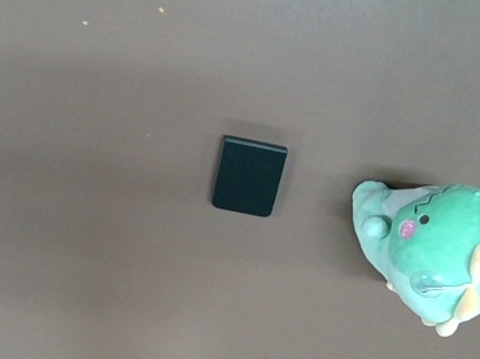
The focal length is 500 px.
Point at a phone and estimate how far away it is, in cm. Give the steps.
Pixel: (251, 176)
Endpoints: (240, 213), (255, 141)
Apparent size = sqrt((255 - 240)^2 + (213 - 141)^2) = 74 px
Actual size: about 8.6 cm
Distance = focal length * actual size / apparent size = 500 * 8.6 / 74 = 58.1 cm
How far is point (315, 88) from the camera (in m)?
0.535
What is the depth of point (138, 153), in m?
0.582
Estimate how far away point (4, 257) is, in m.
0.650
